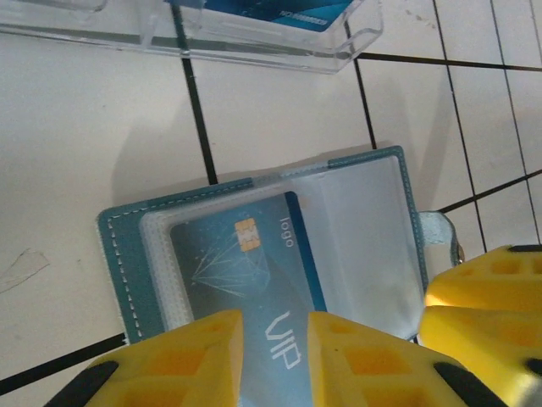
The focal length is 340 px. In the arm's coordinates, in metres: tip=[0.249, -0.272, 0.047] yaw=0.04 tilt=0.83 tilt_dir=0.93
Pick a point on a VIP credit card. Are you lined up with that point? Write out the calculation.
VIP credit card: pixel (246, 271)
Where the gripper would land if lowered straight down: (227, 313)
Error right in the picture ≈ 0.008 m
Error up in the picture ≈ 0.015 m
Picture right, in the arm's axes = (cos(yaw), sin(yaw)) = (cos(0.04), sin(0.04)) = (0.999, 0.040)
Picture up, in the arm's axes = (-sin(yaw), cos(yaw)) = (-0.040, 0.999)
Move = error right × picture right + error up × picture up = 0.008 × (0.999, 0.040) + 0.015 × (-0.040, 0.999) = (0.007, 0.015) m
New position = tip + move = (0.249, -0.272) + (0.007, 0.015) = (0.256, -0.257) m
Distance to move = √(0.007² + 0.015²) = 0.017 m
Lined up (within 0.02 m)? 0.017 < 0.02, so yes
